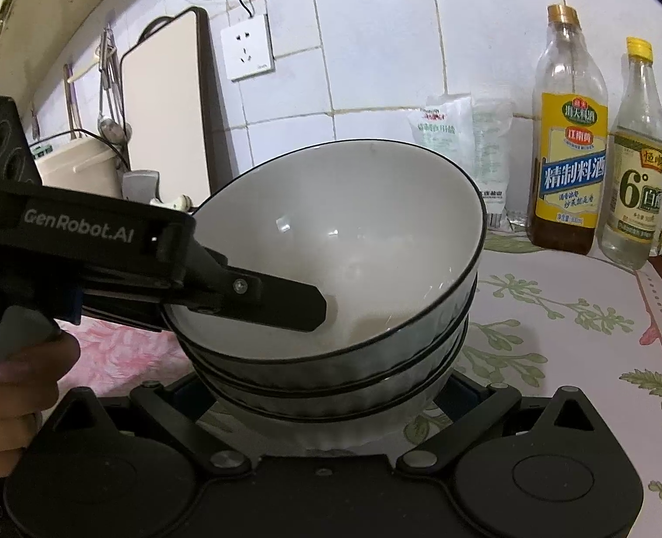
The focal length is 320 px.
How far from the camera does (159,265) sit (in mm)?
75

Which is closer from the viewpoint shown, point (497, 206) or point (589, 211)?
point (589, 211)

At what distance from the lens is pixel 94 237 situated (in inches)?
2.61

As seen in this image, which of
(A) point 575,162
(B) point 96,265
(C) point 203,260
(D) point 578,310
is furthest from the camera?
(A) point 575,162

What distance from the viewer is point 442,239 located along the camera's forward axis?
0.120m

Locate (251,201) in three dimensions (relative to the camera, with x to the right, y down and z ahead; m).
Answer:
(-0.037, -0.032, 0.147)

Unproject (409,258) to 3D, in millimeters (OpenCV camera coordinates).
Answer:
(33, -5, 136)

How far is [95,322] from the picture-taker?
26.5 cm

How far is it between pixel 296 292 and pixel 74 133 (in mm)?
1051

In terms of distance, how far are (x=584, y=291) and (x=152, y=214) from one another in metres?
0.307

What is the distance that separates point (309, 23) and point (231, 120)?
0.683ft

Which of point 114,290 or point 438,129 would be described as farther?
point 438,129

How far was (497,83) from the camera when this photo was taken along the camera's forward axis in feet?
0.939

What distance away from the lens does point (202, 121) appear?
0.451m

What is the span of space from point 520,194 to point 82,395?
1.346ft

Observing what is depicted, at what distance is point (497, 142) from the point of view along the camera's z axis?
297 millimetres

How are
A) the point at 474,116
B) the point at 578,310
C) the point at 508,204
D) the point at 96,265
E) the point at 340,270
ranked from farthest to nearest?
the point at 508,204, the point at 474,116, the point at 578,310, the point at 340,270, the point at 96,265

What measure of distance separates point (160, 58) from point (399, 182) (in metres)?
0.569

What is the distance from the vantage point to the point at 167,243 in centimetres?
7.6

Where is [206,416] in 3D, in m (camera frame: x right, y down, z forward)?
(-0.072, 0.084, 0.164)

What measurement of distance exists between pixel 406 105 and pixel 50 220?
1.255 ft

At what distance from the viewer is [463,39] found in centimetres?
27.7

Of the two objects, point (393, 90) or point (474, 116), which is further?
point (393, 90)
